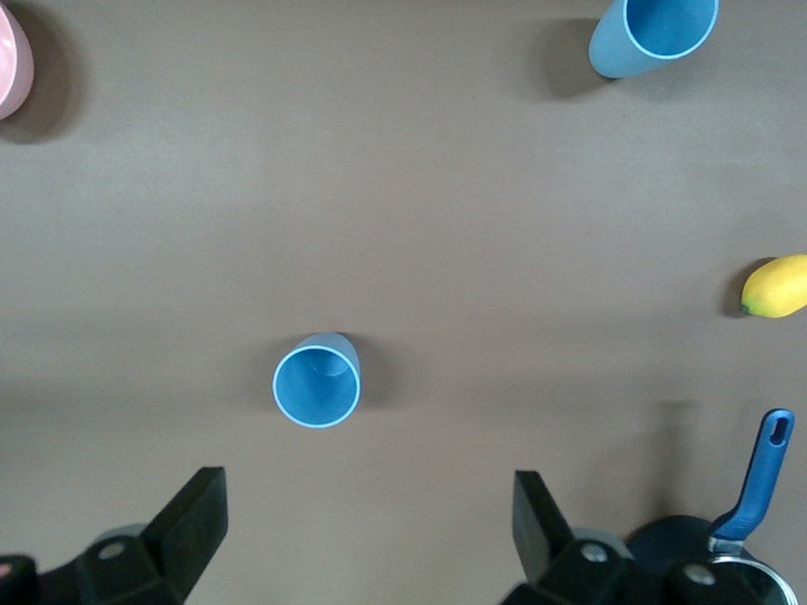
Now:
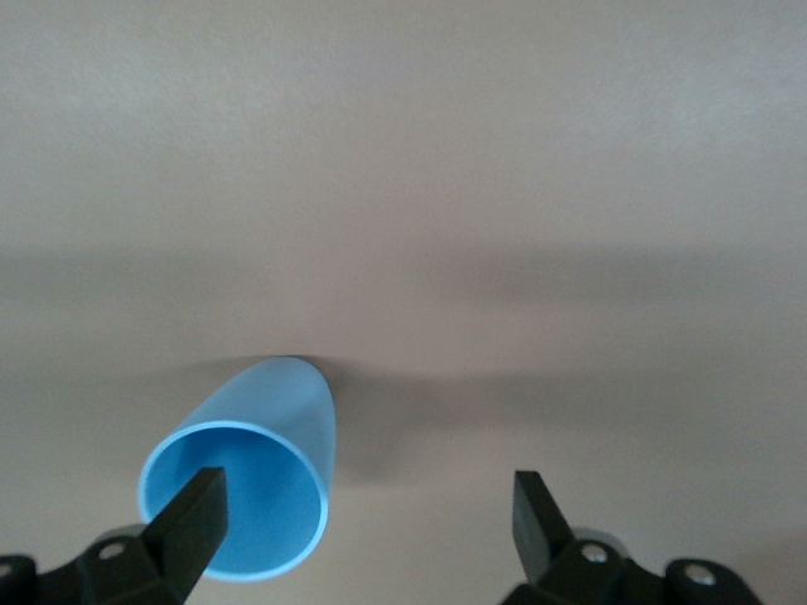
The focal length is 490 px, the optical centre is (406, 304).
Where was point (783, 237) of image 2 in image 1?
[595, 261]
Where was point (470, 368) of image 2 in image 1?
[433, 337]
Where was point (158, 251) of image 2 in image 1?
[264, 275]
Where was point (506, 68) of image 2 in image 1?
[443, 180]
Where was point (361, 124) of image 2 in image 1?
[371, 208]
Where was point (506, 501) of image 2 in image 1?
[457, 417]
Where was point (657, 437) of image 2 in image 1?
[541, 376]
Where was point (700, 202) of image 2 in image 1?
[549, 244]
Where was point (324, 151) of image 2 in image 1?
[353, 222]
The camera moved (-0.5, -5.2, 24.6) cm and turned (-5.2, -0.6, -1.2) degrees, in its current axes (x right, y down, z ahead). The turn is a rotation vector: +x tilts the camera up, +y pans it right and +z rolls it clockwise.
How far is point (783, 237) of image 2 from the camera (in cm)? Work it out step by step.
In image 1: (595, 261)
Lens distortion: small
With the camera's turn undone = (595, 261) rotated by (5.2, 0.6, 1.2) degrees = (605, 220)
Shift in x = 605 - 783 = -178 px
Pixels from centre = 605 - 406 = 199 px
Depth = (focal length * move right - pixels from centre * move ahead) / shift = (490 * (-0.5) - 199 * 24.6) / (-178) = (-245 - 4895.4) / (-178) = -5140.4 / (-178) = 28.9 cm
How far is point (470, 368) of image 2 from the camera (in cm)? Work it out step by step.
In image 1: (433, 337)
Lens distortion: small
With the camera's turn undone = (433, 337) rotated by (5.2, 0.6, 1.2) degrees = (438, 293)
Shift in y = 293 - 368 = -75 px
Pixels from centre = 293 - 304 = -11 px
Depth = (focal length * move down - pixels from centre * move ahead) / shift = (490 * (-5.2) - (-11) * 24.6) / (-75) = (-2548 - (-270.6)) / (-75) = -2277.4 / (-75) = 30.4 cm
